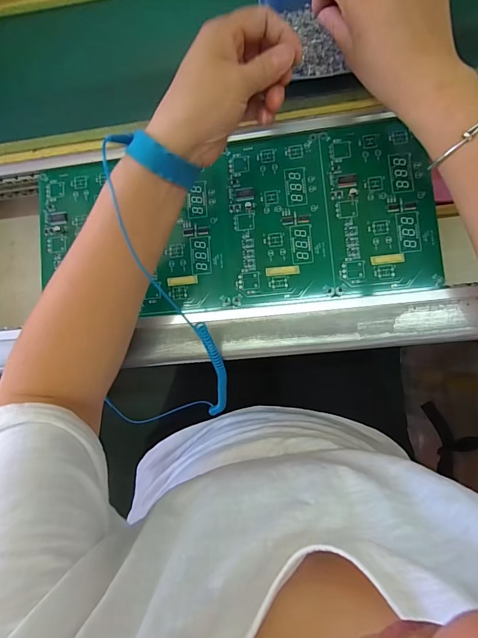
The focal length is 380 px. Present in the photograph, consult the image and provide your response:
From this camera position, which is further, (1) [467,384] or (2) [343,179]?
(1) [467,384]

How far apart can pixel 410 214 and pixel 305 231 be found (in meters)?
0.103

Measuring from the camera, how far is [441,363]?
78.4 cm

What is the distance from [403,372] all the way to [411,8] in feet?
3.063

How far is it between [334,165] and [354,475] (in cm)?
29.1

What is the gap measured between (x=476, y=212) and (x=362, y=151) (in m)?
0.133

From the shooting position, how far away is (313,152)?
386 mm

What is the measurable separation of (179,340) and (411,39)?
30.4 cm

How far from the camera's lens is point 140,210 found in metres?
0.278

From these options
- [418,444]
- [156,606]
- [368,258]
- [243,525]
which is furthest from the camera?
[418,444]

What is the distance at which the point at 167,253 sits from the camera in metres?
0.389

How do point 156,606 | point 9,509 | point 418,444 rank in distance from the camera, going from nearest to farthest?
point 156,606 → point 9,509 → point 418,444

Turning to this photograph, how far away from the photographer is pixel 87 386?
1.085 ft

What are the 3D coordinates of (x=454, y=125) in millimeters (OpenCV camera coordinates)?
(161, -144, 281)

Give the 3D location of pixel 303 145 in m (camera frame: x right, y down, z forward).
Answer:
(0.067, -0.179, 0.389)

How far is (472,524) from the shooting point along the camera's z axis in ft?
0.825

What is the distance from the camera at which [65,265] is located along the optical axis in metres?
0.292

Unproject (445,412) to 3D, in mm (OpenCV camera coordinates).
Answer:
(428, 195, 784)

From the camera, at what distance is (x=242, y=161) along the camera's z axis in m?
0.394

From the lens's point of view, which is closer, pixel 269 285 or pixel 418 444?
pixel 269 285

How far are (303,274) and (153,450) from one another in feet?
1.033

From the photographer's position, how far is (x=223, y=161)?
15.61 inches

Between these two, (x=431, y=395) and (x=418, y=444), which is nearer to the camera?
(x=431, y=395)
